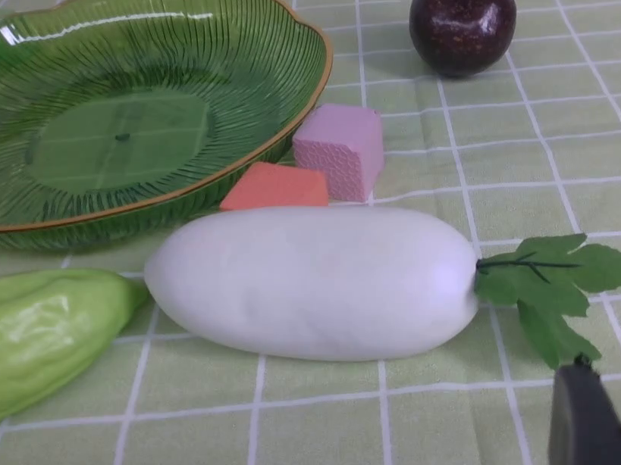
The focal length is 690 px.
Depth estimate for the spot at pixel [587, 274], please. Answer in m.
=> 0.246 m
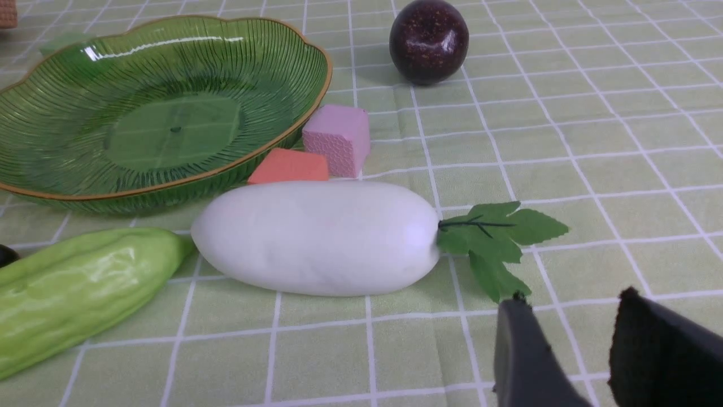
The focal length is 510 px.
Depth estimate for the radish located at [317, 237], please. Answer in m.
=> 0.245 m
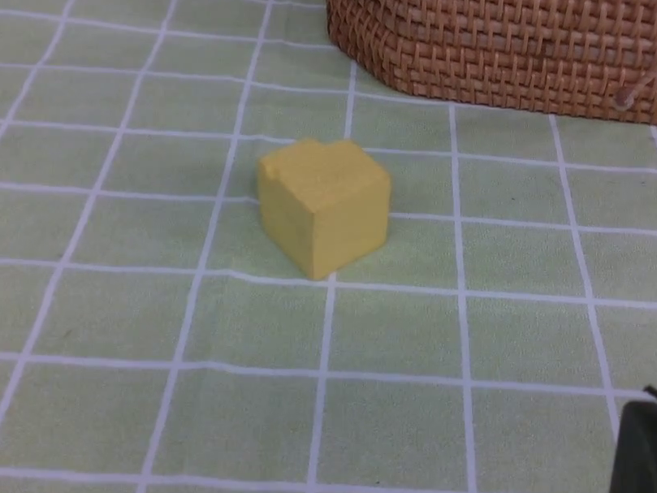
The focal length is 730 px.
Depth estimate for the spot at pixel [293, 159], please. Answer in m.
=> 0.256 m
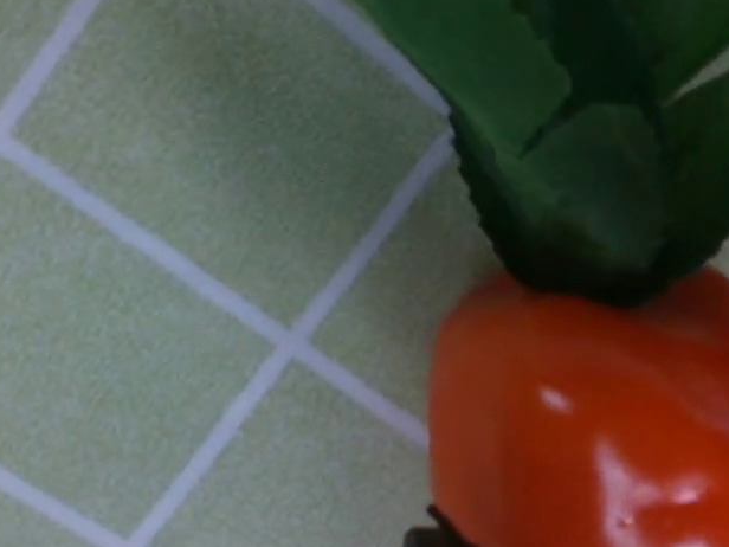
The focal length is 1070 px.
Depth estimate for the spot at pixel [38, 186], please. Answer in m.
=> 0.136 m
